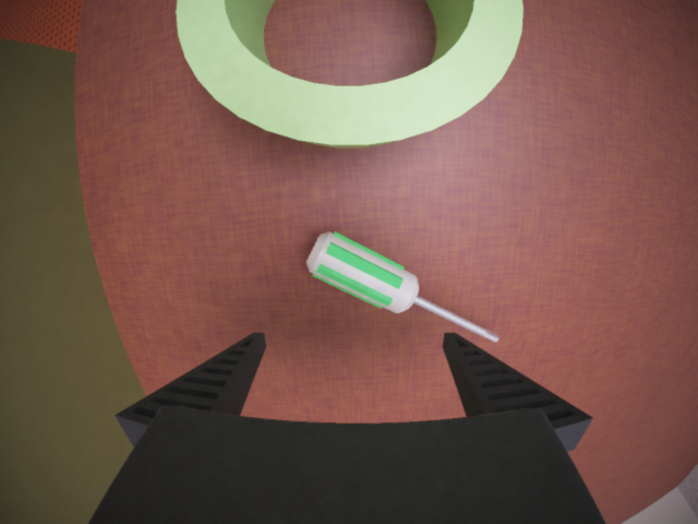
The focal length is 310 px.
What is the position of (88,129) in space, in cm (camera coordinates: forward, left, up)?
(12.0, 14.4, 7.3)

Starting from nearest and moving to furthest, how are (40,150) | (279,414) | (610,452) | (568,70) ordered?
1. (568,70)
2. (279,414)
3. (610,452)
4. (40,150)

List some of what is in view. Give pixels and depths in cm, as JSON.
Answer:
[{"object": "screwdriver", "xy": [374, 278], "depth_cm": 12.6}]

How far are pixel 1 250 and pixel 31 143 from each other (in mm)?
177

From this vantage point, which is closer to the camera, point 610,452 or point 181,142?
point 181,142

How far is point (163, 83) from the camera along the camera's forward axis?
115 millimetres

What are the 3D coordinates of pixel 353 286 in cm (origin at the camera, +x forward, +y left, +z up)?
(12.7, -0.2, -1.0)

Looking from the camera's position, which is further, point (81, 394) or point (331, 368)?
point (81, 394)

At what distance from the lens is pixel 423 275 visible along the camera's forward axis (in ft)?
0.48

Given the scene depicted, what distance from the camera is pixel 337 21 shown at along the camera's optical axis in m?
0.11

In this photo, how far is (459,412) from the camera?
0.586 feet

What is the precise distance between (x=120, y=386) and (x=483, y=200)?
72.4 cm

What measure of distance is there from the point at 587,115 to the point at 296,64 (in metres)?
0.15

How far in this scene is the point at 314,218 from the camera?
0.453 feet

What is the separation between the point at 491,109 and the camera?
120mm

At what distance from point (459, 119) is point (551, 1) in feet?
0.30

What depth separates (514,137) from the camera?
123mm

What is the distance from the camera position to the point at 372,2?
0.342 feet
